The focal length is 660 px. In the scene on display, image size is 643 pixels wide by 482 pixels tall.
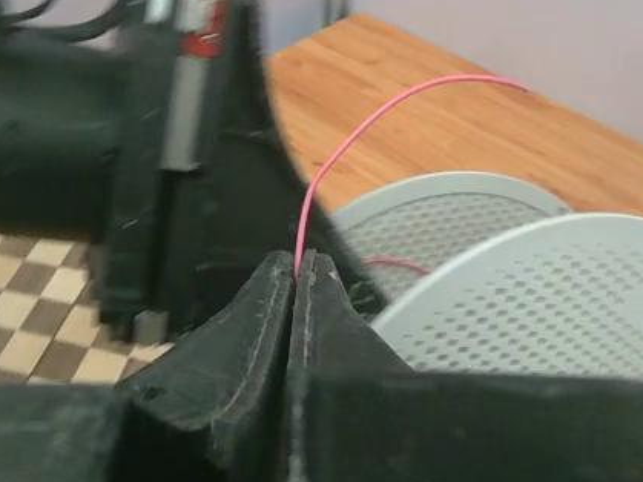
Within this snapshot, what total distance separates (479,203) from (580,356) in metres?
0.07

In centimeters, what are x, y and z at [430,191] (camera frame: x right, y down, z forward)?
(3.9, -1.8, 23.4)

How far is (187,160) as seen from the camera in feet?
0.55

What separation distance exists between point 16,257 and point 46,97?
1.326 ft

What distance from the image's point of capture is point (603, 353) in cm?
19.0

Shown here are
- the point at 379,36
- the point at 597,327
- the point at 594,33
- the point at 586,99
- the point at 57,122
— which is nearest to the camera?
the point at 57,122

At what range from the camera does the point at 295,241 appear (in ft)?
0.68

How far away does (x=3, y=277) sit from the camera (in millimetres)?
506

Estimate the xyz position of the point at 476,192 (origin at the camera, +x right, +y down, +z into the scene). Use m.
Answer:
(0.057, -0.018, 0.241)

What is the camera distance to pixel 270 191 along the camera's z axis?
19.7cm

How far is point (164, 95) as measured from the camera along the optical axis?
0.16m

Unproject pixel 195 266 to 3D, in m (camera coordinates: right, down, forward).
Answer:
(-0.034, 0.007, 0.179)

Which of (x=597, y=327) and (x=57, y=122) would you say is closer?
(x=57, y=122)

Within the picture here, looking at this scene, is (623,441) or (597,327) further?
(597,327)

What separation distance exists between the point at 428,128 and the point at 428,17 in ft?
0.61

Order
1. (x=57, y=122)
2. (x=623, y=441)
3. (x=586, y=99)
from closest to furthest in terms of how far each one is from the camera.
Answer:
(x=623, y=441) → (x=57, y=122) → (x=586, y=99)

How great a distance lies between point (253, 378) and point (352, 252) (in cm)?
14.0

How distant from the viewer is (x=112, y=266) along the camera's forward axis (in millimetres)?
162

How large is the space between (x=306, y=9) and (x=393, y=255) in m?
0.68

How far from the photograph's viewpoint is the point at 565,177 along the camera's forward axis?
2.113 feet

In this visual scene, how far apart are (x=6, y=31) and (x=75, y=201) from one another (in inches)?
1.82

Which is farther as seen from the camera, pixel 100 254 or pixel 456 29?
pixel 456 29

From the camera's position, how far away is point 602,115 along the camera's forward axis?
70.2 cm
